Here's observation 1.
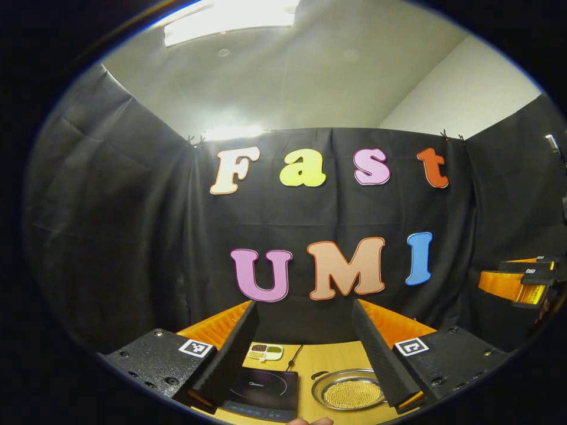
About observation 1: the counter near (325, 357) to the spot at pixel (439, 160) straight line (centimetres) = 124.2
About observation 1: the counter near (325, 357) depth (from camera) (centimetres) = 58.4
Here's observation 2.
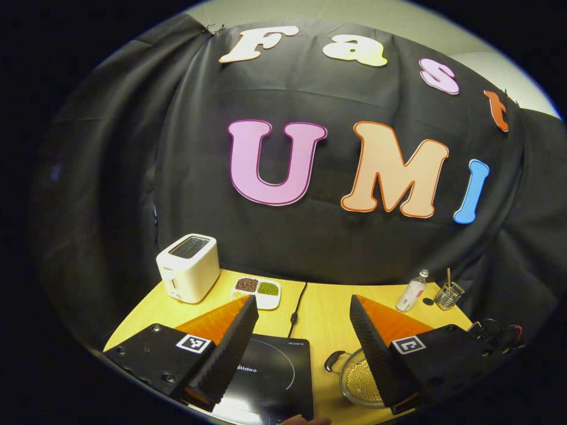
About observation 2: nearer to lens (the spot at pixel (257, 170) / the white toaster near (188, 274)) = white toaster near (188, 274)
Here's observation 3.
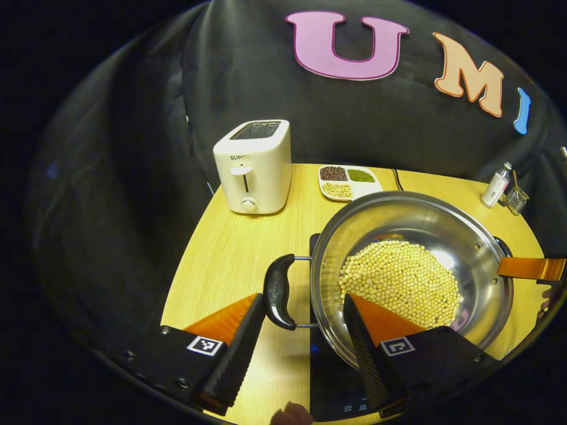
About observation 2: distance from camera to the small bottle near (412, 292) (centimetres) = 44.0
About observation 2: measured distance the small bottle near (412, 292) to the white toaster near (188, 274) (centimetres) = 66.1
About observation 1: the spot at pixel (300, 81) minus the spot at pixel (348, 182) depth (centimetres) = 64.2
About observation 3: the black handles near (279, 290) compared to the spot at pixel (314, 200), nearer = black handles near (279, 290)
